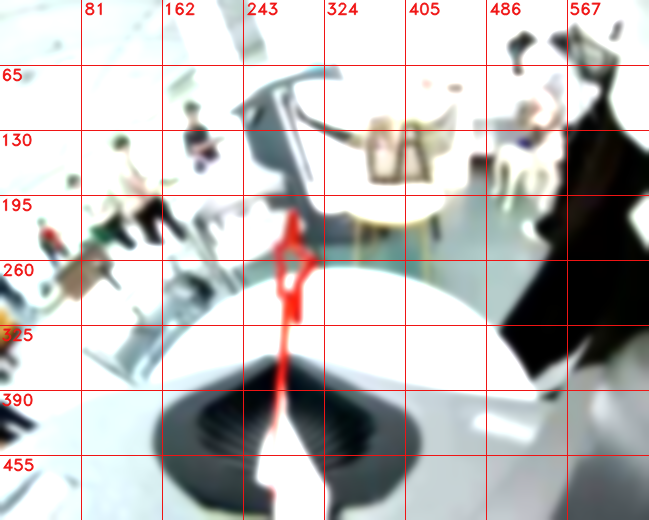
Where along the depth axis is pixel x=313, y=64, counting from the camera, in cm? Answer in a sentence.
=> From the lens, pixel x=313, y=64 is about 93.0 cm away.
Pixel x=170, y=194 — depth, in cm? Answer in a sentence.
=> The z-distance from the camera to pixel x=170, y=194 is 315.4 cm.
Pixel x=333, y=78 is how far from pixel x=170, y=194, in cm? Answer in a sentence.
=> In the real scene, pixel x=170, y=194 and pixel x=333, y=78 are separated by 362.8 cm, point to point.
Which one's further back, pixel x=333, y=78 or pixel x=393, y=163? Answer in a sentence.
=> Of the two, pixel x=333, y=78 and pixel x=393, y=163, the farther is pixel x=393, y=163.
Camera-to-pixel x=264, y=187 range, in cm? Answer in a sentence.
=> From the viewpoint of this photo, pixel x=264, y=187 is 105.7 cm away.
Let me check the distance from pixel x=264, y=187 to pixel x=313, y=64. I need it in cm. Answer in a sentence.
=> The real-world distance between pixel x=264, y=187 and pixel x=313, y=64 is approximately 76.8 cm.
